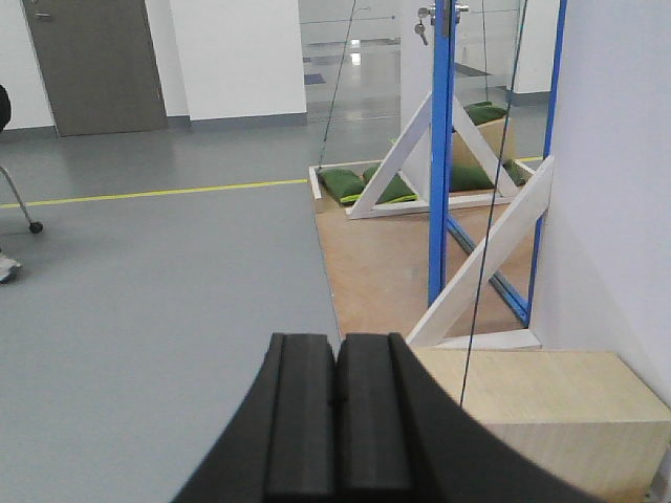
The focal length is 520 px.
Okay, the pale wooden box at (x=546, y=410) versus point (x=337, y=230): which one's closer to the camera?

The pale wooden box at (x=546, y=410)

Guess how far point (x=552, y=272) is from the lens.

Approximately 1.45m

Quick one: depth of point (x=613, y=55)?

Approximately 1.08m

